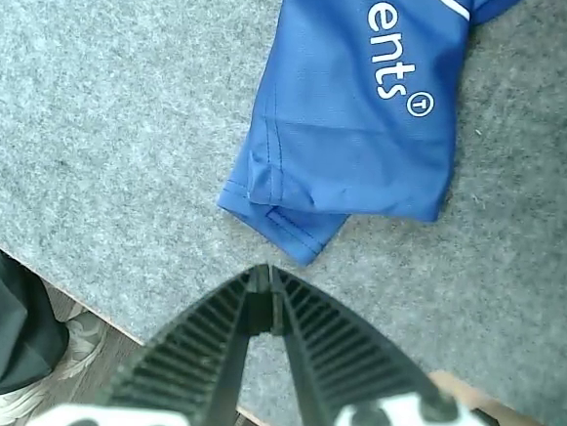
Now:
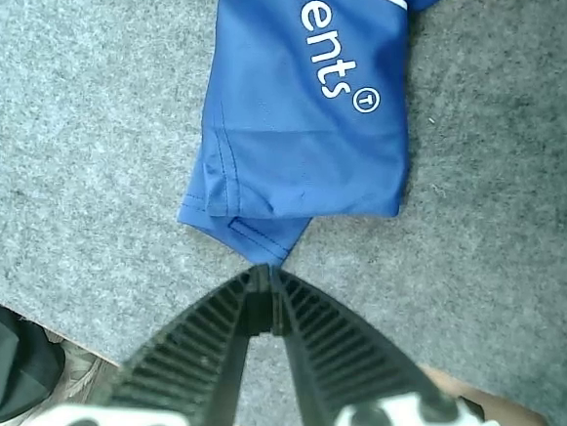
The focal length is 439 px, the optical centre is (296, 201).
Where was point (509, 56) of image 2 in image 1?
[562, 76]
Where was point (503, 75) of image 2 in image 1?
[553, 95]
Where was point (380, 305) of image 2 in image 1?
[407, 309]
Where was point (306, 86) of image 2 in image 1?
[363, 85]
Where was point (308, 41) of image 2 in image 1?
[372, 41]
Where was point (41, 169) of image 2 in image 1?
[87, 142]
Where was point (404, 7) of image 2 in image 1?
[467, 18]
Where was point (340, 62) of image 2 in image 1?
[399, 64]
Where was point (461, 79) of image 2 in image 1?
[511, 95]
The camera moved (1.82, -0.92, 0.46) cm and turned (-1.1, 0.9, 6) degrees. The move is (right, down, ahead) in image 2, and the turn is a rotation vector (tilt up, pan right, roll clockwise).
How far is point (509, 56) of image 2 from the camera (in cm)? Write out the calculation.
Same point in image 1: (562, 76)
Lens distortion: small
With the camera's turn undone = (562, 76) rotated by (1.1, -0.9, -6) degrees = (539, 41)
Disparity in x = 539 - 509 = 30 px
Pixels from centre = 539 - 296 = 243 px
Depth = (focal length * move right - pixels from centre * move ahead) / disparity = (439 * 1.82 - 243 * 0.46) / 30 = (798.98 - 111.78) / 30 = 687.2 / 30 = 22.9 cm
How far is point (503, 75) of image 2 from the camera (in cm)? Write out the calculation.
Same point in image 1: (553, 95)
Lens distortion: small
With the camera's turn undone = (553, 95) rotated by (1.1, -0.9, -6) degrees = (532, 61)
Disparity in x = 532 - 503 = 29 px
Pixels from centre = 532 - 296 = 236 px
Depth = (focal length * move right - pixels from centre * move ahead) / disparity = (439 * 1.82 - 236 * 0.46) / 29 = (798.98 - 108.56) / 29 = 690.42 / 29 = 23.8 cm
